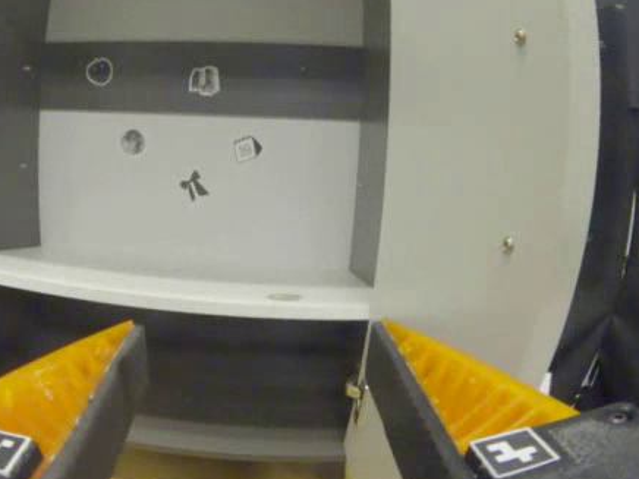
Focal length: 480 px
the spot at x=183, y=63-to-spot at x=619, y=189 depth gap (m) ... 0.344
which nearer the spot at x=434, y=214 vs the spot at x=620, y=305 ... spot at x=434, y=214
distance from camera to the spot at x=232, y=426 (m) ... 0.600
